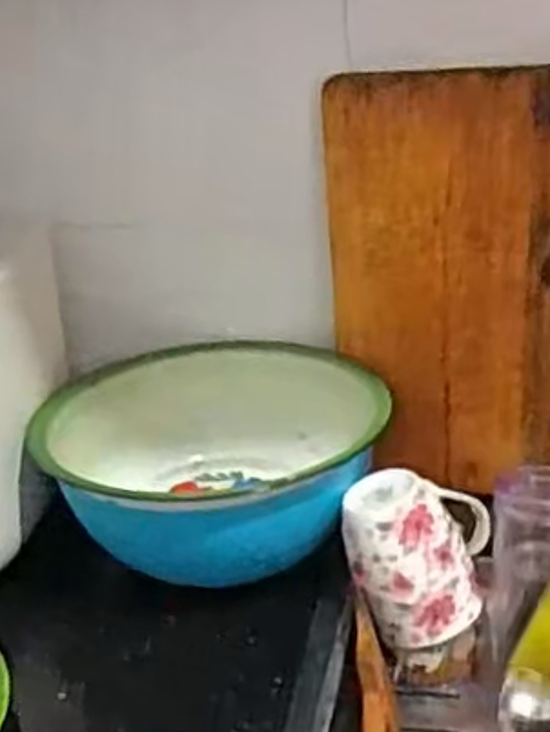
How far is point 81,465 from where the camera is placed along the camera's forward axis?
2.770ft

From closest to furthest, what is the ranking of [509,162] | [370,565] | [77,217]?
[370,565], [509,162], [77,217]

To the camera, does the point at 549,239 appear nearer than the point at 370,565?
No

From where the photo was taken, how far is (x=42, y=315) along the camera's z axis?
36.23 inches

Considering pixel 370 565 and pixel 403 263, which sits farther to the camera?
pixel 403 263

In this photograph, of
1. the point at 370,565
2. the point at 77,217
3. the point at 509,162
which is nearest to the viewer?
the point at 370,565

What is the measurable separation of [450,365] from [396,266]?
0.094 meters

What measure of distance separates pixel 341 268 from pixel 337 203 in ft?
0.174

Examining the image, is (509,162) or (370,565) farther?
(509,162)

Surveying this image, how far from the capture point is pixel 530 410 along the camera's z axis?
866 millimetres

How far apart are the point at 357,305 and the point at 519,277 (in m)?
0.132

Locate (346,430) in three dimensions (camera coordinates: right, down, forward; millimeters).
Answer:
(62, 56, 917)

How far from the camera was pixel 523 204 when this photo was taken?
0.812 metres

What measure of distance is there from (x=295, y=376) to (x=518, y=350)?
184 mm

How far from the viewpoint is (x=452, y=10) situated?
2.736 ft

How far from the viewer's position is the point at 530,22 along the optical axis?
2.730 ft

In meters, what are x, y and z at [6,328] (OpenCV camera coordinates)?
(-0.192, -0.027, 0.769)

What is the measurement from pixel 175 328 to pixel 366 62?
0.930ft

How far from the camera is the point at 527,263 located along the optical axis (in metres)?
0.827

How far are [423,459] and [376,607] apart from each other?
0.679ft

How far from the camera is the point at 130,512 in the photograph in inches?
29.69

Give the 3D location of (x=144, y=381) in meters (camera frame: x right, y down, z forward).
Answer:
(-0.104, 0.013, 0.861)

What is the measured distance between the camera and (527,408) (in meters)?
0.866
